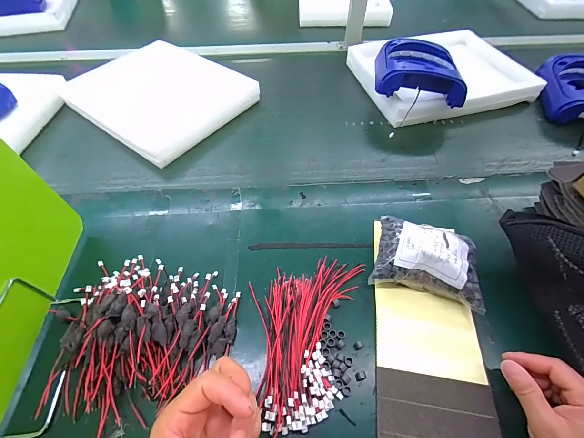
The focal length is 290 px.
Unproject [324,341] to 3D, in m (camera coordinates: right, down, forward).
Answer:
(0.038, 0.147, 0.341)

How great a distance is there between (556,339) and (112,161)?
0.745 m

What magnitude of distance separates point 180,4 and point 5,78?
0.872 metres

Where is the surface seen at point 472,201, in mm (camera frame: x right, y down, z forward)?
(297, -29, 471)

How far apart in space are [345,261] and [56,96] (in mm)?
707

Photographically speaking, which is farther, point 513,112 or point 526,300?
point 513,112

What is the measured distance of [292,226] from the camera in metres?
0.453

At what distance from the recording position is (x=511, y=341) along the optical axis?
15.00 inches

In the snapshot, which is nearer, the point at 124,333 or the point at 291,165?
the point at 124,333

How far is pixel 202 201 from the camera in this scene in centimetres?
48.2

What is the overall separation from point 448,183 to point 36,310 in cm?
63.0

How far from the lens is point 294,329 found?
1.137 ft

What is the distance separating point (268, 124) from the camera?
61.5 centimetres

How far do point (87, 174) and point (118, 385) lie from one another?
0.401 metres

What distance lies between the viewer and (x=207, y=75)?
66.0 centimetres

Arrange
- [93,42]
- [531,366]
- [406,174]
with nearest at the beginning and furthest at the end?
[531,366] < [406,174] < [93,42]

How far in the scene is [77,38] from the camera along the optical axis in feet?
3.367

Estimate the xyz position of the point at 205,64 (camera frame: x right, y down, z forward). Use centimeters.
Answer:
(-20.4, -36.3, 67.0)

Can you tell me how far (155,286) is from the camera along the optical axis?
0.360m

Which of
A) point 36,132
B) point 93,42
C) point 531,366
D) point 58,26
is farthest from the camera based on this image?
point 93,42

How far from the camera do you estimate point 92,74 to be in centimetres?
65.5

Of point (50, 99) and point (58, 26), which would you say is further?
point (58, 26)

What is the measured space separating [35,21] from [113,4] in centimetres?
33.3
